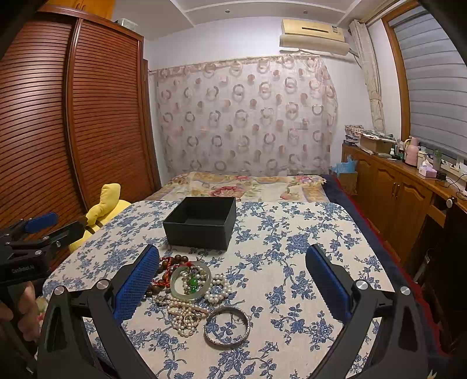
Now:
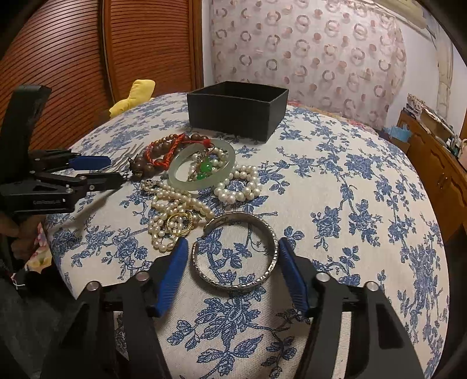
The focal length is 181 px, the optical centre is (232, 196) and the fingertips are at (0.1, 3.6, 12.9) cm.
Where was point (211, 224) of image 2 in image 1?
[209, 317]
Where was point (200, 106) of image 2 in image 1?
[175, 232]
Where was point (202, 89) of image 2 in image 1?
[171, 214]
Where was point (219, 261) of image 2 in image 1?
[220, 334]
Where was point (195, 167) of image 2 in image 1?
[187, 282]
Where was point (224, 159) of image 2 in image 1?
[203, 273]
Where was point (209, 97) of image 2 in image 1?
[179, 225]
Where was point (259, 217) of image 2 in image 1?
[234, 306]
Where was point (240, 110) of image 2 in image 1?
[204, 233]
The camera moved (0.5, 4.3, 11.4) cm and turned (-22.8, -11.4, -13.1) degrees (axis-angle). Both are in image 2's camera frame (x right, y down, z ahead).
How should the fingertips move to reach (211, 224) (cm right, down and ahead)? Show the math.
In image 1: (209, 317)
Lens distortion: too large to triangulate
Depth by eye: about 13.4 cm
Right of the camera = (x - centre x) * depth / focal length = (211 - 232) * 13.4 / 181 = -1.6 cm
Down from the camera = (y - centre y) * depth / focal length = (224 - 196) * 13.4 / 181 = 2.1 cm
Offset = (right, down, depth) - fingertips = (-1.6, 2.1, 13.4) - (0.1, 3.6, 12.9) = (-1.7, -1.5, 0.5) cm
Would the fingertips close on that exact spot? maybe
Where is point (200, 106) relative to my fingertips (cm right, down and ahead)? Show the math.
In image 1: (175, 232)
Lens distortion: too large to triangulate
Depth by eye: about 23.7 cm
Right of the camera: about -4.7 cm
Down from the camera: about -13.1 cm
Offset = (right, down, depth) - fingertips = (-4.7, -13.1, 23.7) - (0.1, 3.6, 12.9) = (-4.8, -16.7, 10.8) cm
Would the fingertips close on that exact spot? no
